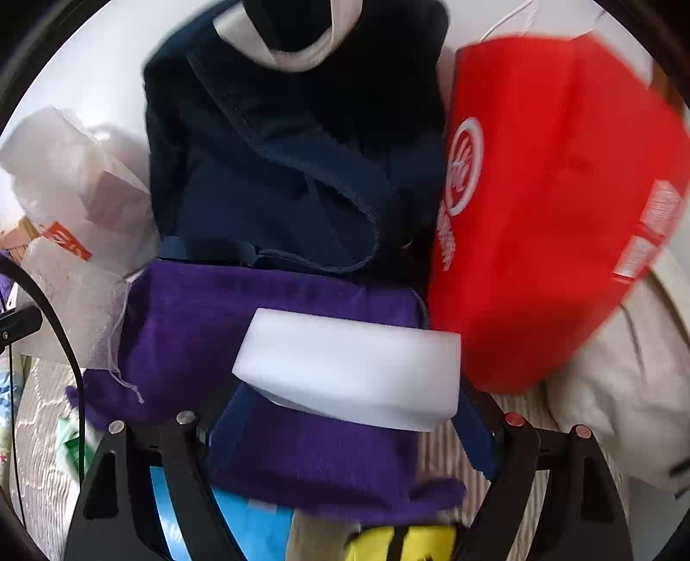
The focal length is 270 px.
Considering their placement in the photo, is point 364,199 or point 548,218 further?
point 364,199

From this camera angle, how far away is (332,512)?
12.9 cm

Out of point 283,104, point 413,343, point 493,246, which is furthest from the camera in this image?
point 283,104

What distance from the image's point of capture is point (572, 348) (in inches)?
5.83

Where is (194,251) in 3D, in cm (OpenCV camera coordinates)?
(-17.8, -4.9, 26.6)

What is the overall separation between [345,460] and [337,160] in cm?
23.7

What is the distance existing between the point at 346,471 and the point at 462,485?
9.2cm

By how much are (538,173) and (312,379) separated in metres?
0.13

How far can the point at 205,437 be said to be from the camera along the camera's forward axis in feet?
0.21

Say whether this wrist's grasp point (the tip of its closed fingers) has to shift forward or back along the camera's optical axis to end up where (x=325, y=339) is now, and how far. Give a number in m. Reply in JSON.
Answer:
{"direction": "back", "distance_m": 0.035}

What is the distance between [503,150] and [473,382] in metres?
0.18

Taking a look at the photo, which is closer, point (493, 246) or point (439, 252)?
point (493, 246)

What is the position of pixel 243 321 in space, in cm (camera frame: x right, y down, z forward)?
(-11.3, 2.9, 26.6)

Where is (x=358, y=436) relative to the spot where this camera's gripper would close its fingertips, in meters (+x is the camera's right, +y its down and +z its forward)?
(0.006, 0.079, 0.065)

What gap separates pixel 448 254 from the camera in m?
0.21

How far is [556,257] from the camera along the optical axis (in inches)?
4.20

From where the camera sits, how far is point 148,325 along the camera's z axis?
9.96 inches

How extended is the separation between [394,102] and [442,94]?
0.193 feet

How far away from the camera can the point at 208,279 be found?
27.6cm

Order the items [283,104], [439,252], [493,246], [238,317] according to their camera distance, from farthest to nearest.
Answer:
1. [238,317]
2. [439,252]
3. [283,104]
4. [493,246]

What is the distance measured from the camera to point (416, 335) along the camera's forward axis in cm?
9.2

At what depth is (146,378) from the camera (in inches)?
8.31

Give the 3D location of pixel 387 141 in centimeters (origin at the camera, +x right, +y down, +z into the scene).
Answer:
(3.6, -14.6, 22.4)

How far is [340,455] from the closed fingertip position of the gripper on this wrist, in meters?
0.11

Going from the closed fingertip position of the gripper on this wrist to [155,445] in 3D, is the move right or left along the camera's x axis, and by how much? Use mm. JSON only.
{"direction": "left", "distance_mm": 62}

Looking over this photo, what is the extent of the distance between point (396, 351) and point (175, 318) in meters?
0.28

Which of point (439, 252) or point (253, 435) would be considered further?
point (439, 252)
